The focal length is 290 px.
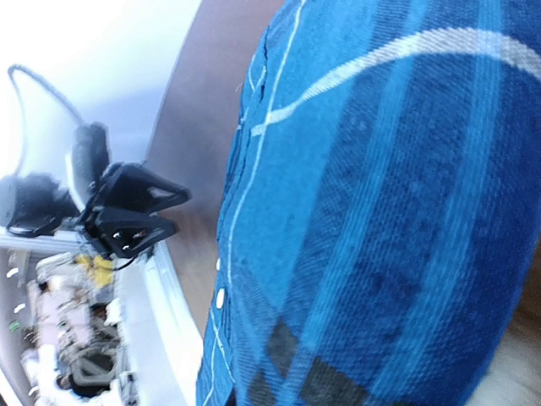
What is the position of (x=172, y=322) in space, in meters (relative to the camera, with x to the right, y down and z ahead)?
(-0.160, 0.190, 0.404)

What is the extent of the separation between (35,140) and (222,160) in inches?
23.23

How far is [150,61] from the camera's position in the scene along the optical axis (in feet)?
1.892

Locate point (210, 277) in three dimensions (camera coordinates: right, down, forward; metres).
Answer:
(-0.073, 0.087, 0.316)

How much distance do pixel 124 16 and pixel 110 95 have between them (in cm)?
19.0

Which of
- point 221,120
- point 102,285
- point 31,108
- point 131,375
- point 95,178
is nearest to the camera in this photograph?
point 95,178

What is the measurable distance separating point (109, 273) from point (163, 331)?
0.669m

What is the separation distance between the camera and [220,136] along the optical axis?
330 millimetres

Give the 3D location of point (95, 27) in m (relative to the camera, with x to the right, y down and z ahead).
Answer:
(-0.399, -0.388, 0.471)

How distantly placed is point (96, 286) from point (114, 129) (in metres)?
0.636

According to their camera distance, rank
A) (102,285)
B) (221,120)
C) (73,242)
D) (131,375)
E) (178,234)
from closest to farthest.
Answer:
(221,120), (178,234), (131,375), (73,242), (102,285)

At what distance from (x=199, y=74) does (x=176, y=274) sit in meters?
0.317

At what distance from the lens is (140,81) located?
590 mm

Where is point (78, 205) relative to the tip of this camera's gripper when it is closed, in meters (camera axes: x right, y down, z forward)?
(-0.211, -0.050, 0.164)

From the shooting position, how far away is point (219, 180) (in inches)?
12.57

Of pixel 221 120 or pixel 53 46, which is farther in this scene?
pixel 53 46

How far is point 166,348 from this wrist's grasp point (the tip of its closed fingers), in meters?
0.438

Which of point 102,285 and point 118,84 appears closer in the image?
point 118,84

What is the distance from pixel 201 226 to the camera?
346mm

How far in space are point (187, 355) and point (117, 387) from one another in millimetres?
793

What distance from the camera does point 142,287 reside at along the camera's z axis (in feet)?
1.853

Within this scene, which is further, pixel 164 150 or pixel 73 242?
pixel 73 242

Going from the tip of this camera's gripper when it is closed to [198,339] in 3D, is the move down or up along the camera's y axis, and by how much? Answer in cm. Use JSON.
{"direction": "down", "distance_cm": 12.4}

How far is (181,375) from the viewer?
14.74 inches

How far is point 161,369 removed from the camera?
456 millimetres

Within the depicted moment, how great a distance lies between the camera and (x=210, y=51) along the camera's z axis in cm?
39.7
